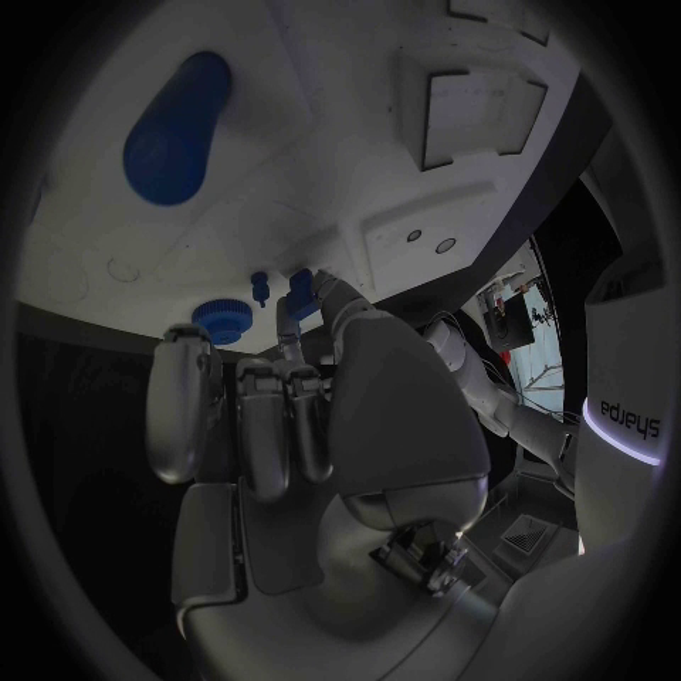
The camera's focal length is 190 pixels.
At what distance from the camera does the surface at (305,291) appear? around 13.8 cm
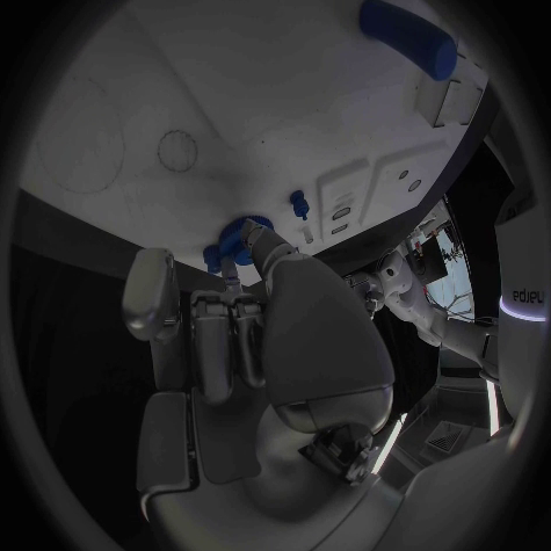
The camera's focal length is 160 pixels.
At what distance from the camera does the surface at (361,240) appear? around 31.4 cm
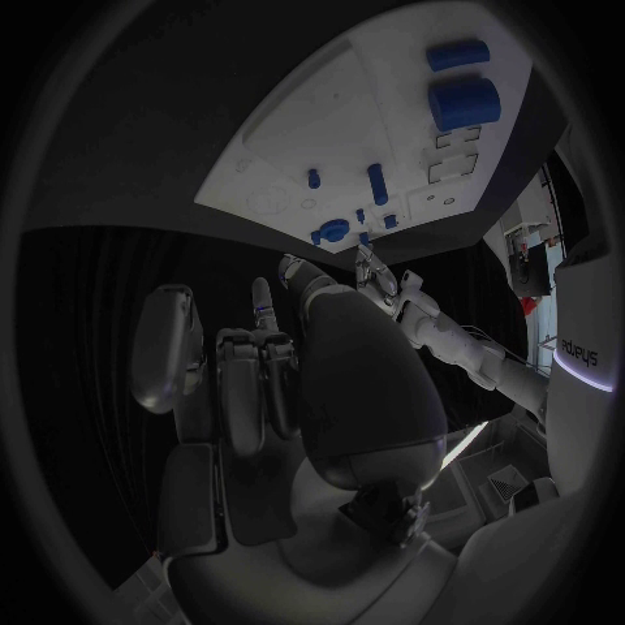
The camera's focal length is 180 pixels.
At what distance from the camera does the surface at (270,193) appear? around 21.3 cm
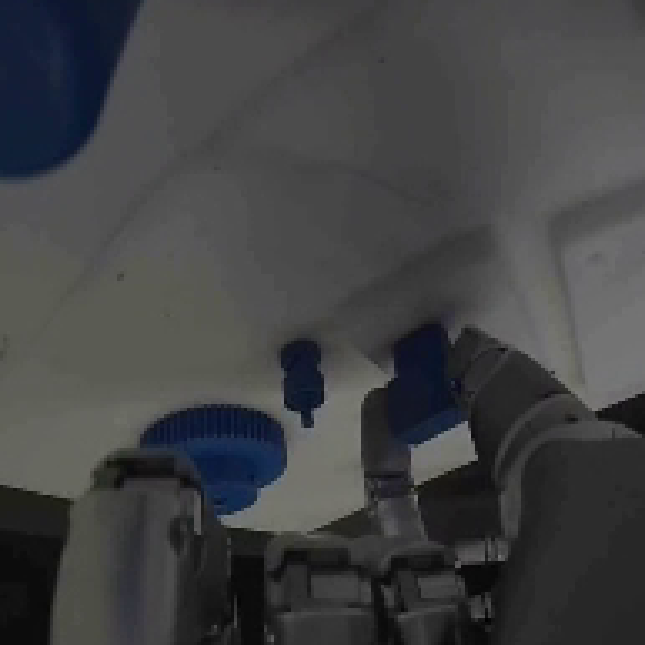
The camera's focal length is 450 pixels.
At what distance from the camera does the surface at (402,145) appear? around 10.1 cm
